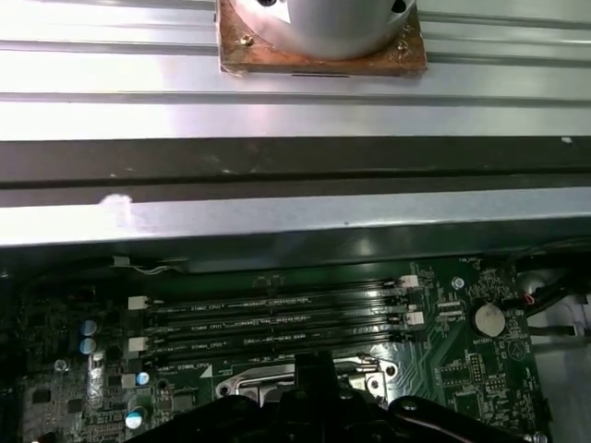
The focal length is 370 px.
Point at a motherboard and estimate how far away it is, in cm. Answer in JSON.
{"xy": [126, 354], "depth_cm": 19.0}
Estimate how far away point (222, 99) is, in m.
0.26
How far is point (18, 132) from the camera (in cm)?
23.0
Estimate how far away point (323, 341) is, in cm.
20.8
